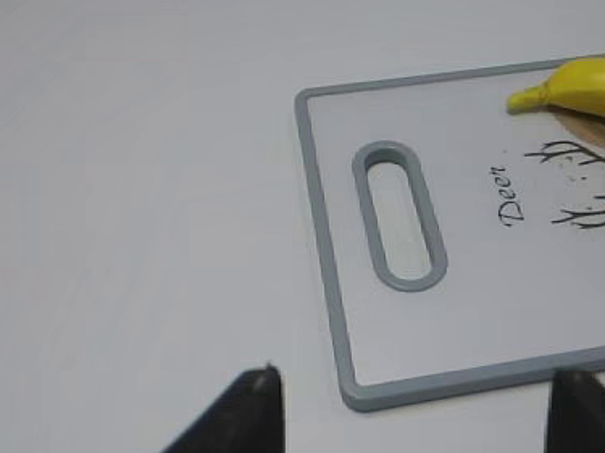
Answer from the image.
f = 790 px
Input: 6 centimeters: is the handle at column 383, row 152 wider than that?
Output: no
